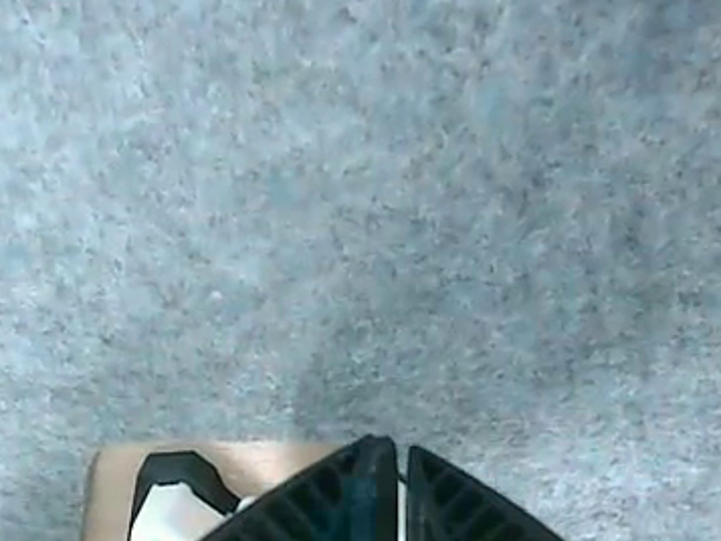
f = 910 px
The distance from the camera to the spot at pixel 441,51 is 16 centimeters.
The distance separating the spot at pixel 475,414 and the spot at pixel 342,33 is roughly 9 centimeters.
The spot at pixel 475,414 sits 21 centimeters from the camera.
The camera's distance to the spot at pixel 81,75 comes out to 18 centimeters.
The distance between the lens and the spot at pixel 79,51 is 18 centimeters.
The depth at the spot at pixel 705,483 is 21 centimeters.
